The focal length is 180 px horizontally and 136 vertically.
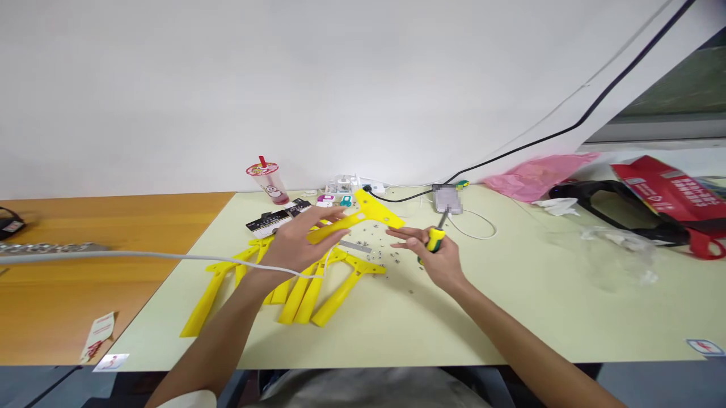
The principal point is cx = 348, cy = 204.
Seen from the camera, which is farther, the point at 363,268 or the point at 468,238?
the point at 468,238

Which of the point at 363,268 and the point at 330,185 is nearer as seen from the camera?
the point at 363,268

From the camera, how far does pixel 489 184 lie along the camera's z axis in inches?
25.69

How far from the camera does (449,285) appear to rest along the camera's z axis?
274 millimetres

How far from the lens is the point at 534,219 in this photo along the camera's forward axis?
538 mm

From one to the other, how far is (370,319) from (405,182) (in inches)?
21.08

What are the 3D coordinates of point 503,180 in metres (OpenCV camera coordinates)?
(0.547, -0.113, 0.632)

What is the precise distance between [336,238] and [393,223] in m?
0.091

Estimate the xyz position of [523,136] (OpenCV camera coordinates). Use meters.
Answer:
(0.500, -0.259, 0.511)

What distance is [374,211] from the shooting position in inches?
10.95

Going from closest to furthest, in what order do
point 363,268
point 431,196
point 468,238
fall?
point 363,268 < point 468,238 < point 431,196

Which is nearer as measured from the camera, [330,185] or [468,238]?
[468,238]

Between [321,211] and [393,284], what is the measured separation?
0.990ft

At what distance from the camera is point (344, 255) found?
17.47 inches

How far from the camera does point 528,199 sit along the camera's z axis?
0.604m

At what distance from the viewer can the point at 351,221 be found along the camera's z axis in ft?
0.947

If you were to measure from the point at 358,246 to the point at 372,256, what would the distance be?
0.163 ft

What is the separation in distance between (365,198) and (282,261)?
166mm

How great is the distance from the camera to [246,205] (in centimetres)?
64.0

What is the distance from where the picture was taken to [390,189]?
683 millimetres

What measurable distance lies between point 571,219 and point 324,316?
77.1cm

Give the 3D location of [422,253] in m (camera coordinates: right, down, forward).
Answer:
(0.116, 0.102, 0.283)

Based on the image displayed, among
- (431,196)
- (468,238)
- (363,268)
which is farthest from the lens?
(431,196)
